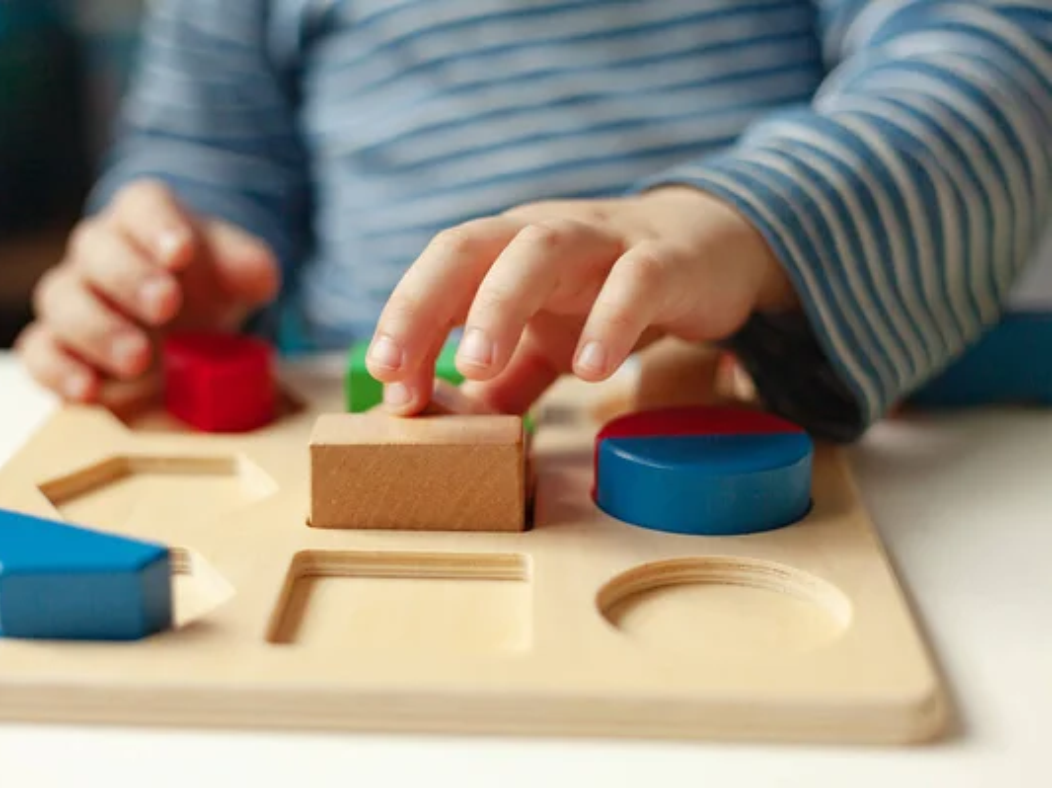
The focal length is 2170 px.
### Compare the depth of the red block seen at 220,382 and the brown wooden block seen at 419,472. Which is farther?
I think the red block.

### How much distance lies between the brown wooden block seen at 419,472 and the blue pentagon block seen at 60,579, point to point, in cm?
approx 11 centimetres

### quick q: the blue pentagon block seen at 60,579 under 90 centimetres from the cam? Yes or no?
yes

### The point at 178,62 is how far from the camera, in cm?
Around 90 centimetres.

